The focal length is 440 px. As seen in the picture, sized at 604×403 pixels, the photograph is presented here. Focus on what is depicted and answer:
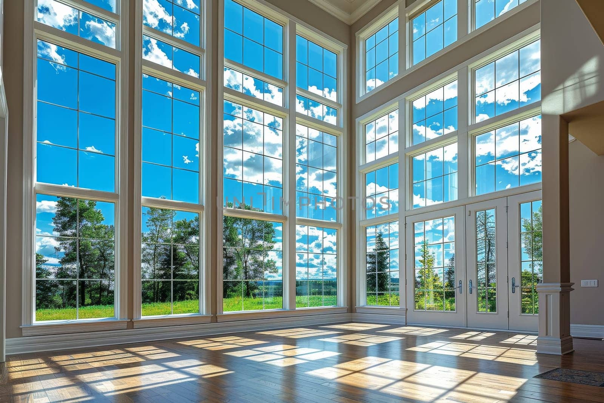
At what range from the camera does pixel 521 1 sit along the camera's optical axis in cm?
757

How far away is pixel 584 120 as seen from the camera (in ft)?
18.0

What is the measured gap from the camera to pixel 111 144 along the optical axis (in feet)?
23.3

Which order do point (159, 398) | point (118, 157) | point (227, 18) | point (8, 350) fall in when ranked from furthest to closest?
point (227, 18) → point (118, 157) → point (8, 350) → point (159, 398)

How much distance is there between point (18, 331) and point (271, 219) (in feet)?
15.3

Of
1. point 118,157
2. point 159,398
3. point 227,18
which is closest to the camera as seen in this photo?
point 159,398

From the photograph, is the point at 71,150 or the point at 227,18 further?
the point at 227,18

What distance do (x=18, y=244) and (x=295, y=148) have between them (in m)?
5.47

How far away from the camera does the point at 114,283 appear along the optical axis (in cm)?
686

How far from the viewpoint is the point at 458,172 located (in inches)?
326

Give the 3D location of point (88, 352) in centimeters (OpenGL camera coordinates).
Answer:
(-286, -202, -592)

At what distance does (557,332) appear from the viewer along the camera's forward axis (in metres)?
5.27

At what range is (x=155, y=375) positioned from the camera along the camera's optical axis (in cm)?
434

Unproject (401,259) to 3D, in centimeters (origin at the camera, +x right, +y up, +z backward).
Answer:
(209, -121, -926)

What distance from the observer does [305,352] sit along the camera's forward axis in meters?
5.63

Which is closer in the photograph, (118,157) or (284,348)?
(284,348)

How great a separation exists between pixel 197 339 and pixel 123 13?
5.49 m

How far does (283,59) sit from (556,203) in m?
6.39

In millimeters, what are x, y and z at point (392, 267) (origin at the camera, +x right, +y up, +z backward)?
(1964, -1443, -9570)

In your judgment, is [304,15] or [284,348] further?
[304,15]

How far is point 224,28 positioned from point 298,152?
297 cm

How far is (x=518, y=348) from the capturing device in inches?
225

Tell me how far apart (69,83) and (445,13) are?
7.11 m
